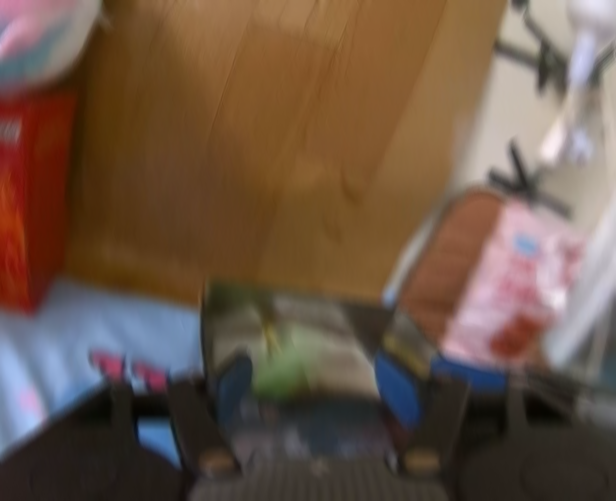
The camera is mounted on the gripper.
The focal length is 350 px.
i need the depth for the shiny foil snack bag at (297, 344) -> Around 23.3 centimetres
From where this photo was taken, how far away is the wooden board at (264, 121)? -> Around 31.9 centimetres
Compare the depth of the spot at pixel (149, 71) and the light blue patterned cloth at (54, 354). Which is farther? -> The spot at pixel (149, 71)
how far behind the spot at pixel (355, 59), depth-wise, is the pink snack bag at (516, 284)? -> Around 6.6 centimetres
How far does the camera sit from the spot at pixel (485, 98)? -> Around 35.3 centimetres
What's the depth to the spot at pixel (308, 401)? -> Around 18.7 centimetres
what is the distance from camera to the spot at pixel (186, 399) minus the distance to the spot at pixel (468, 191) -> Around -32.0 centimetres
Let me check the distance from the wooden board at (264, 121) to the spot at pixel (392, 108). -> Around 12.9 centimetres
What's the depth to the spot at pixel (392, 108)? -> Around 32.7 centimetres
